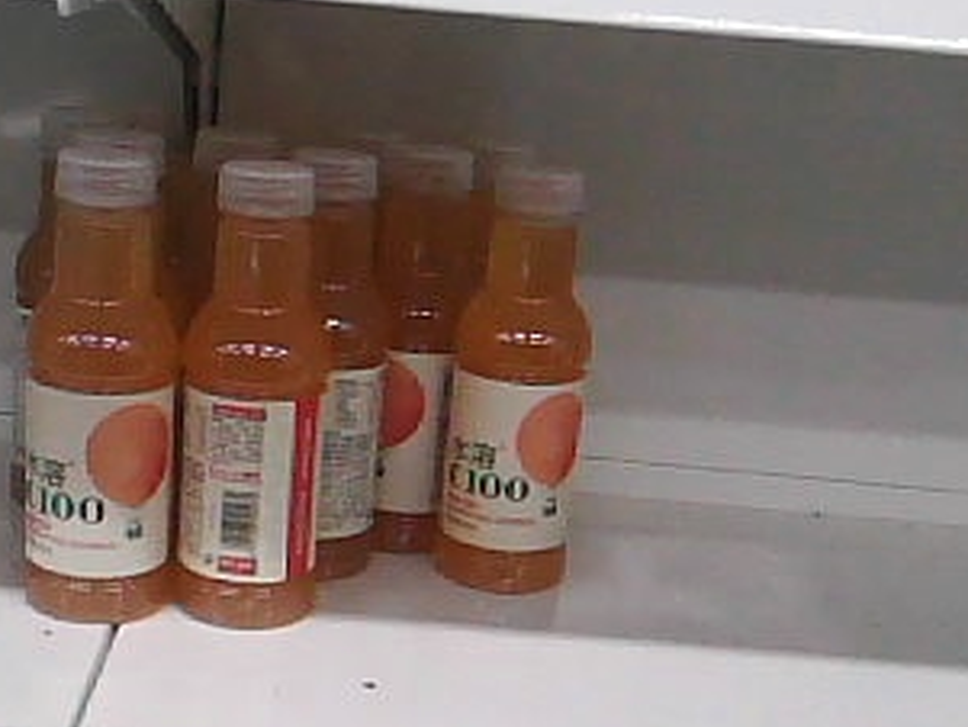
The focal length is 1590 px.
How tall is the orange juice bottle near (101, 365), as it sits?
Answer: 189 mm
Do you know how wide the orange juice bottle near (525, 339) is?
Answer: 57 mm
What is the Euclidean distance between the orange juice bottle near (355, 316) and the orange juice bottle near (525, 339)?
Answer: 79 mm
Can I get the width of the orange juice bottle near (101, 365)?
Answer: 62 mm
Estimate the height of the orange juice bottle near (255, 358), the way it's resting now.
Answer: 189 mm
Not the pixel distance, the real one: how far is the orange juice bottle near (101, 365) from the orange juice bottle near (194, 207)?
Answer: 83 mm
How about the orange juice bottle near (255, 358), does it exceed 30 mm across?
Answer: Yes
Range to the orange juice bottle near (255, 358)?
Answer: 659 mm
